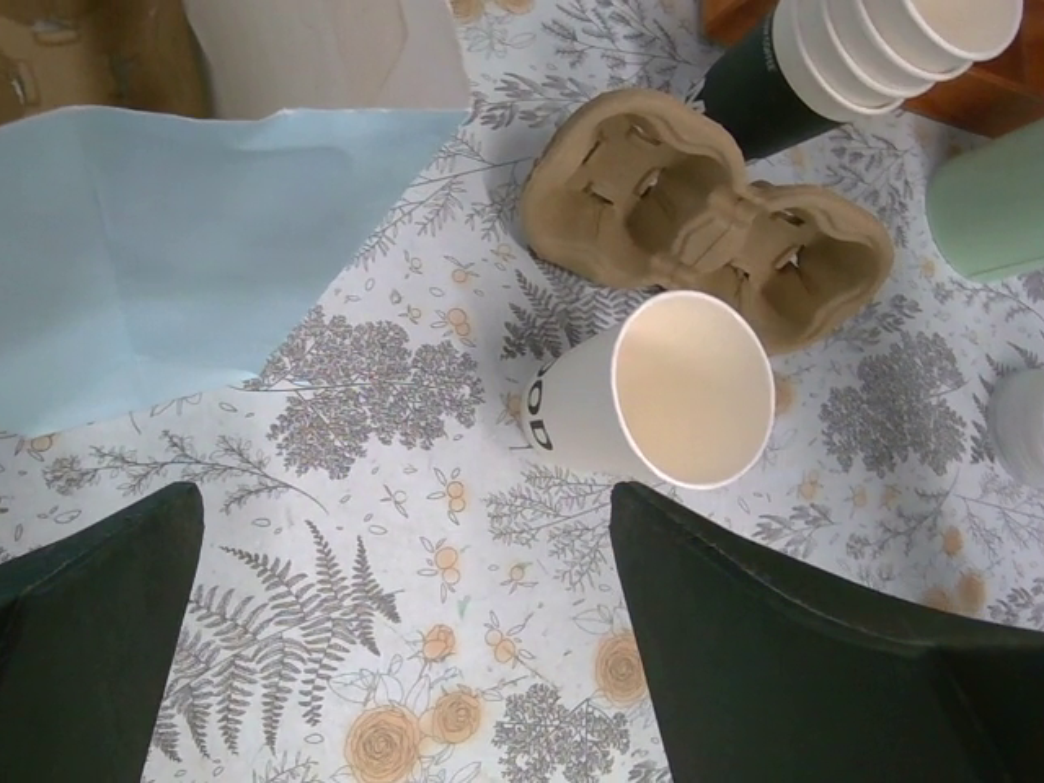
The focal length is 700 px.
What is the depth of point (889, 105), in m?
0.37
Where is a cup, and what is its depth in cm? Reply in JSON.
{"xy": [648, 406], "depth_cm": 38.2}
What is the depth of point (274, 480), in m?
0.35
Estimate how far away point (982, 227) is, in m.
0.51
